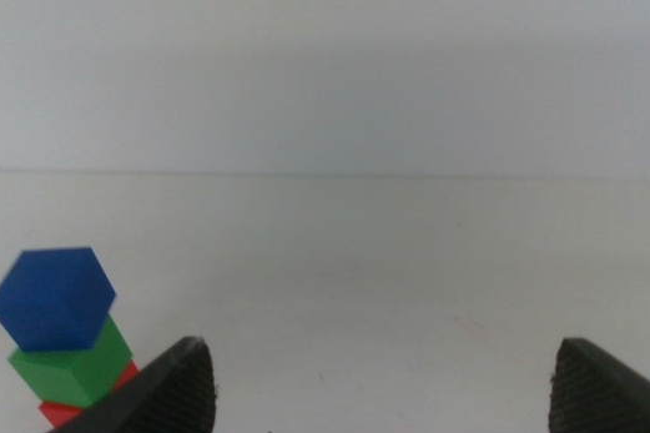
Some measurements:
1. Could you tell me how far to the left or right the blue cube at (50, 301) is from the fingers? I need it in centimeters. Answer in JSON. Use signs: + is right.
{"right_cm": -19.9}
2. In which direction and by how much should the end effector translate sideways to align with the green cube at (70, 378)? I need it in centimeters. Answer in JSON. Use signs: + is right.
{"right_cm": -19.5}
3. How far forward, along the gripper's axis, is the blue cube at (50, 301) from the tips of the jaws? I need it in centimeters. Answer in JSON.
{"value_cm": 21.8}
